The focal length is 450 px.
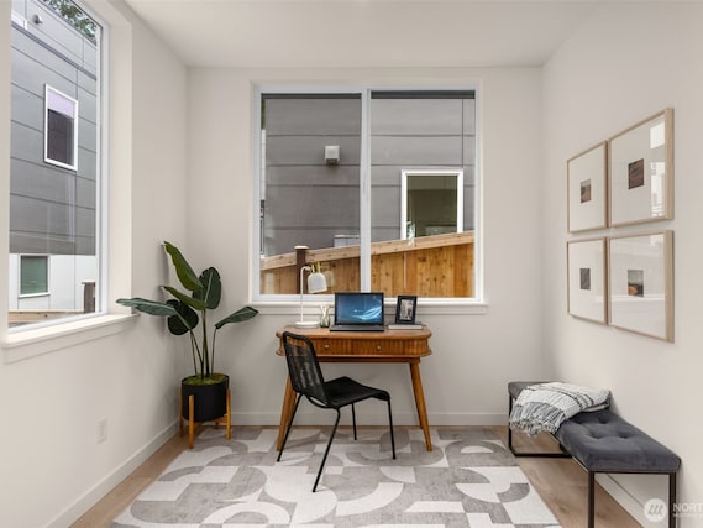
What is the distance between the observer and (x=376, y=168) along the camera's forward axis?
11.6ft

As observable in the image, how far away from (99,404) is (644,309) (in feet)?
8.89

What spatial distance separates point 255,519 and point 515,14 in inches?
121

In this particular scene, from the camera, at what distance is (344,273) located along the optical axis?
3.55 m

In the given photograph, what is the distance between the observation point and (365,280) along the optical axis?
3.52 meters

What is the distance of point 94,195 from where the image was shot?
2.56m

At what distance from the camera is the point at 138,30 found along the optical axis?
274 cm

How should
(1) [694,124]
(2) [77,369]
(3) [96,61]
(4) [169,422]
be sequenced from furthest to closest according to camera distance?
(4) [169,422] > (3) [96,61] > (2) [77,369] > (1) [694,124]

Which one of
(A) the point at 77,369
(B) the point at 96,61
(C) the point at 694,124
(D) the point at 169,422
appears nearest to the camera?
(C) the point at 694,124

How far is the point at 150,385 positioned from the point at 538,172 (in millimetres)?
3069

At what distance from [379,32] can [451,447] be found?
8.93ft

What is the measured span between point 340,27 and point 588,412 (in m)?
2.64

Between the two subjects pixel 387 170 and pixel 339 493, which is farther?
pixel 387 170

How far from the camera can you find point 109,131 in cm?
265

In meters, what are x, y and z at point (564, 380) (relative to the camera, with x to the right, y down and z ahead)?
(1.41, 0.77, 2.95)

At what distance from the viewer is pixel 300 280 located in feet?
11.5

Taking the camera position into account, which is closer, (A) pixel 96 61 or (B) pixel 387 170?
(A) pixel 96 61

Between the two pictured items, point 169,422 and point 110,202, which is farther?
point 169,422

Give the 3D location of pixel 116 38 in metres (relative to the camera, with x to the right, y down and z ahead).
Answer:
(-1.37, -1.31, 2.66)

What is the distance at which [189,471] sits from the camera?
2.62 m

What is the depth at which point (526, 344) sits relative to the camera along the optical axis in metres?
3.33

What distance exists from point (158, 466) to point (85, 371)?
848 mm

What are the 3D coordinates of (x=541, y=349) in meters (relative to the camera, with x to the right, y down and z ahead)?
(1.42, 0.64, 3.32)
